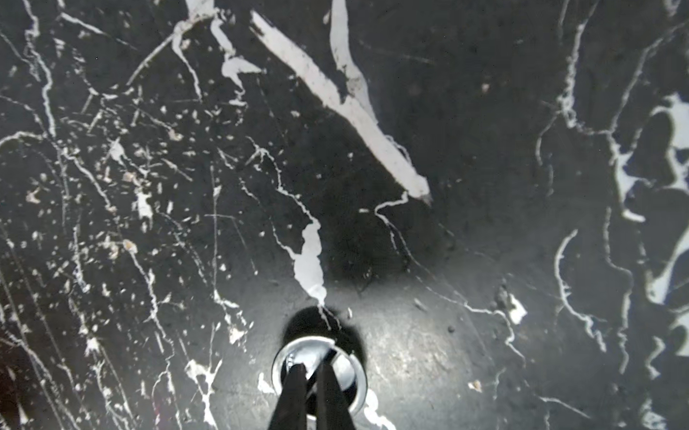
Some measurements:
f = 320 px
**Question:** In this picture, how far from the camera is the point at (246, 261) in metres? Tell me briefly.
**Answer:** Roughly 0.124 meters.

**Question:** What's the depth to the point at (452, 247) in metres? Tell me briefly.
**Answer:** Depth: 0.118 meters.

**Question:** Between the point at (236, 239) and the point at (541, 422), what's the distance in metres? Tell me briefly.
**Answer:** Just about 0.129 meters.

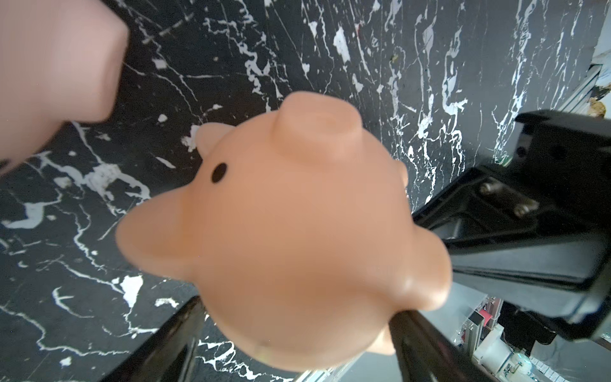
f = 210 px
**Question:** In this picture, how far from the camera is the point at (469, 105) in metres? Tell me briefly.
**Answer:** Roughly 0.246 meters.

**Question:** What's the depth to the point at (179, 105) in metres? Tell me briefly.
**Answer:** Depth: 0.113 meters.

**Question:** Between the point at (469, 105) and the point at (94, 326), what's the distance in metres? Tell me briefly.
**Answer:** Just about 0.383 meters.

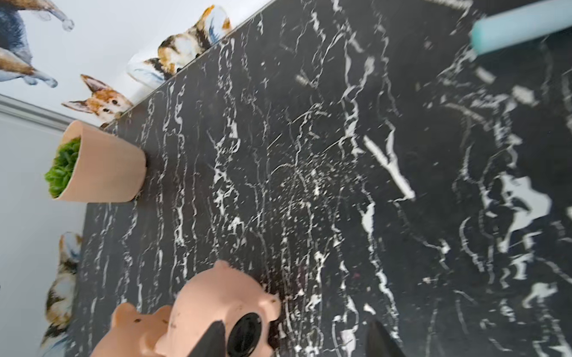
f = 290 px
**Question:** In this picture, how far from the camera is the point at (20, 42) in metres? Tell me briefly.
**Answer:** Roughly 0.551 meters.

**Question:** What's the depth to the point at (121, 189) in metres? Tell me briefly.
**Answer:** Depth: 0.546 meters.

**Question:** Between the point at (121, 189) and the point at (13, 67), what's the distance in metres? Tell me briefly.
**Answer:** Just about 0.350 meters.

